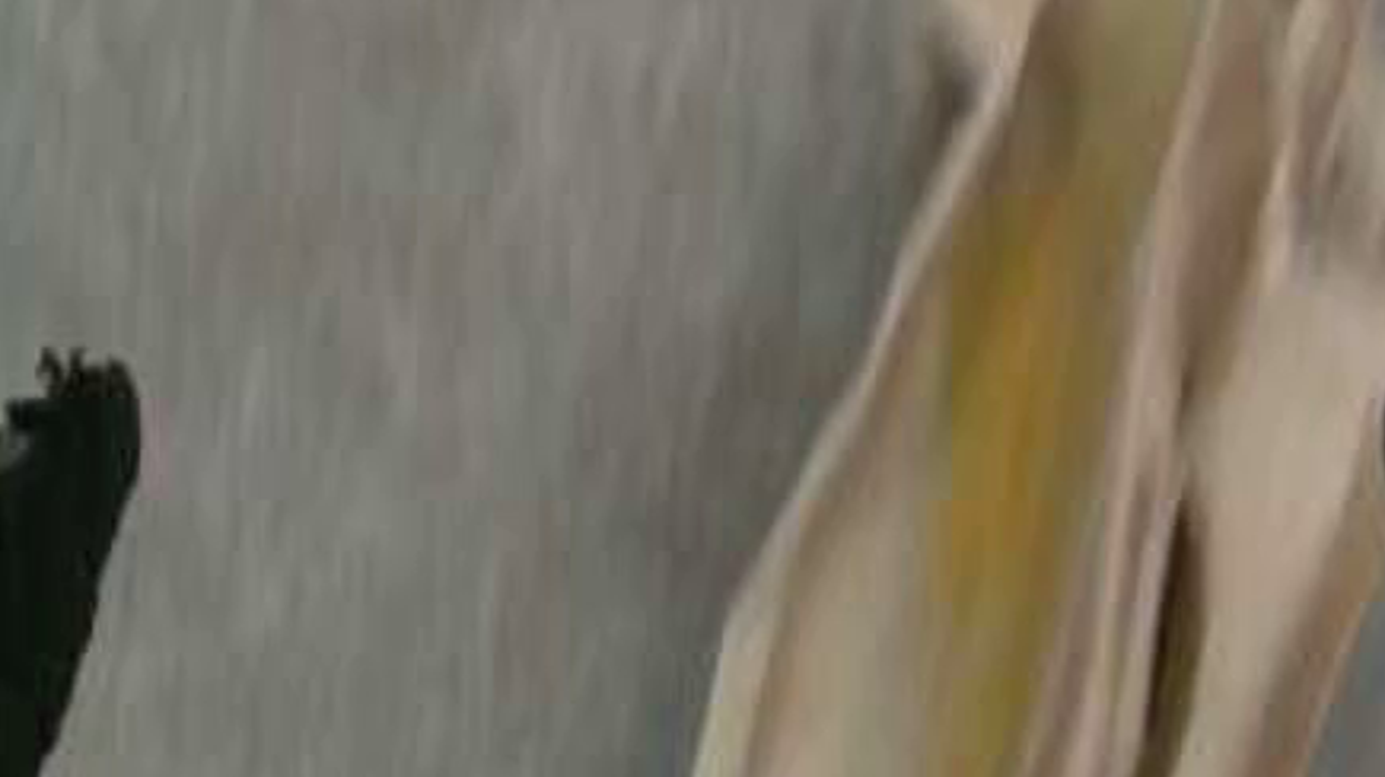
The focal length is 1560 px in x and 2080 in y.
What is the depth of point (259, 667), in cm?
24.9
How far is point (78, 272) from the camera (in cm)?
25.5
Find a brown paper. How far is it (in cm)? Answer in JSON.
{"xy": [1045, 619], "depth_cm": 18.8}
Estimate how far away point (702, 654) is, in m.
0.244
